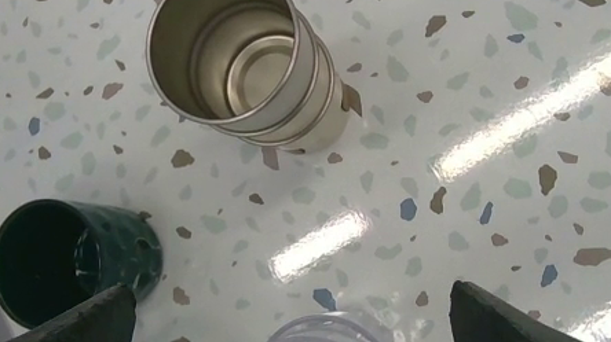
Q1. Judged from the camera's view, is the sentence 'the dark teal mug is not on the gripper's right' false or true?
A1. true

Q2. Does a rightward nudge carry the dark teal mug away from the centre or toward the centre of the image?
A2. toward the centre

